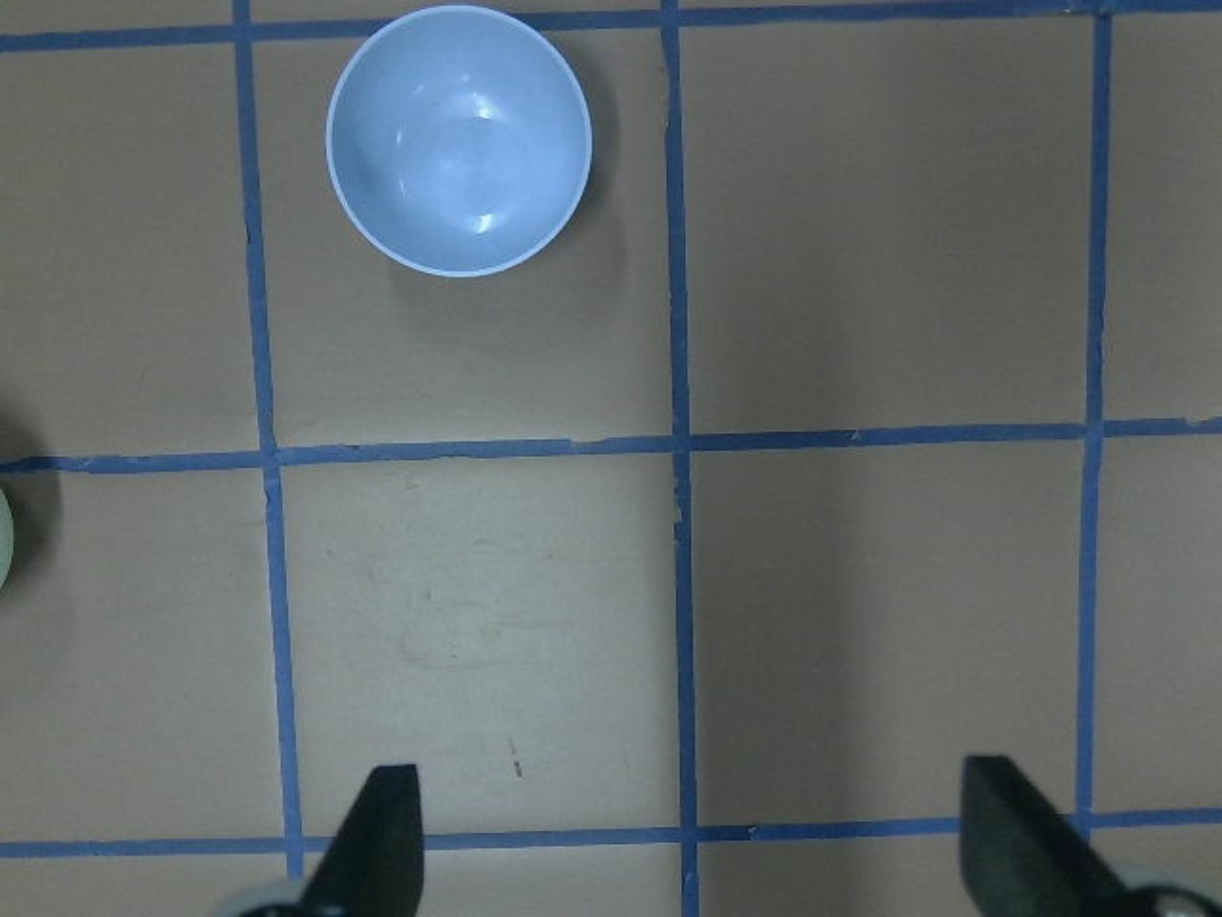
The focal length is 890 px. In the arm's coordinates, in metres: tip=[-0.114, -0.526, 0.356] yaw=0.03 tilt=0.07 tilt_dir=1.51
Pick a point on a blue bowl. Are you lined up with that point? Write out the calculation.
Blue bowl: pixel (461, 140)
Where the gripper would land: (639, 529)
Gap right in the picture ≈ -0.096 m
Gap up in the picture ≈ 0.224 m
Picture right, in the arm's axes = (cos(yaw), sin(yaw)) = (cos(0.03), sin(0.03)) = (1.000, 0.030)
Picture up, in the arm's axes = (-sin(yaw), cos(yaw)) = (-0.030, 1.000)
Move = gap right × picture right + gap up × picture up = -0.096 × (1.000, 0.030) + 0.224 × (-0.030, 1.000) = (-0.103, 0.221) m
New position = tip + move = (-0.114, -0.526) + (-0.103, 0.221) = (-0.217, -0.305) m
Length of the move = √((-0.103)² + 0.221²) = 0.244 m
Lined up (within 0.02 m)? 0.244 ≥ 0.02, so no
